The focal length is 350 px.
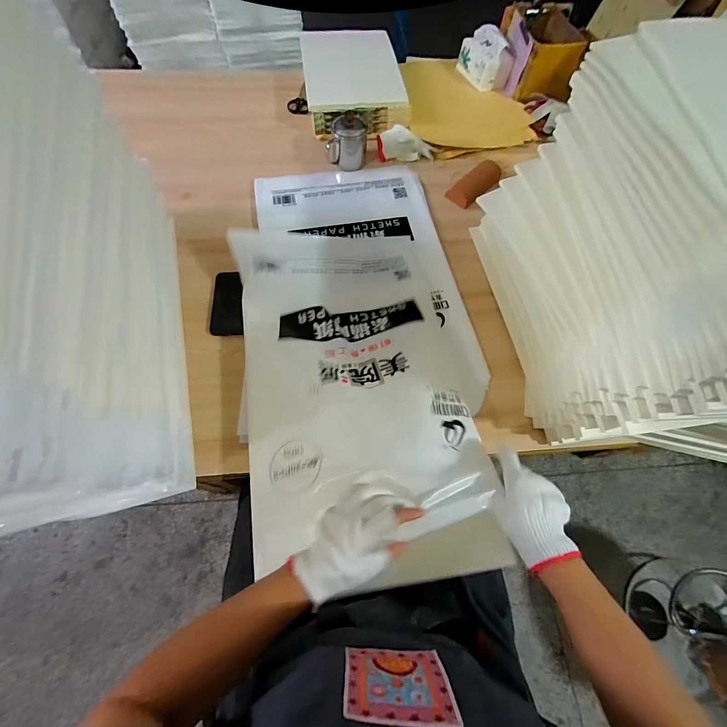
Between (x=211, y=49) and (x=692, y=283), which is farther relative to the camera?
(x=211, y=49)

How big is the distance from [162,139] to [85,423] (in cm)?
87.8

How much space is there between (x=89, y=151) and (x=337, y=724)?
688mm

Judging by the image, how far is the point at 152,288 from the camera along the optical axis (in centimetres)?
58.9

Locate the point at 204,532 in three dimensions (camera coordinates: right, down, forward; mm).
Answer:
(-567, 603, 1257)

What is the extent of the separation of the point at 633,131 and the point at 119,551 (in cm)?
169.5

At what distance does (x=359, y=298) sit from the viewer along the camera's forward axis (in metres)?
0.694

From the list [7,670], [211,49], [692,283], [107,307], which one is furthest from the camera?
[211,49]

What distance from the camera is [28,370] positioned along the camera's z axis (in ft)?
0.948

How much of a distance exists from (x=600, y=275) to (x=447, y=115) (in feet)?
2.554

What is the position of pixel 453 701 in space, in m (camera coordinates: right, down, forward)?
(0.066, 0.247, 0.258)

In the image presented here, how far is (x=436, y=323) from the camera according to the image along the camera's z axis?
2.241 feet

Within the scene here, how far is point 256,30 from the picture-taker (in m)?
1.567

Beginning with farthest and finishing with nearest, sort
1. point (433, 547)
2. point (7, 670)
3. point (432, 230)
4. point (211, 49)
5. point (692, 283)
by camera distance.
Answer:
1. point (211, 49)
2. point (7, 670)
3. point (432, 230)
4. point (433, 547)
5. point (692, 283)

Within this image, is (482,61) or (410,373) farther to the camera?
(482,61)

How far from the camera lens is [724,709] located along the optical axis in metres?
1.078

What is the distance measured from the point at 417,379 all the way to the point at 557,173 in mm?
424

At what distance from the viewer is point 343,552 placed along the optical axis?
397 mm

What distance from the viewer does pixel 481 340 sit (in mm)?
723

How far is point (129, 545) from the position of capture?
48.25 inches

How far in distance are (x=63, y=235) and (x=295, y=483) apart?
0.408m

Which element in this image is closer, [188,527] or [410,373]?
[410,373]

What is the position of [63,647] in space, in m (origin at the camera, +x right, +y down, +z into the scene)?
(-0.954, 0.902, 1.122)
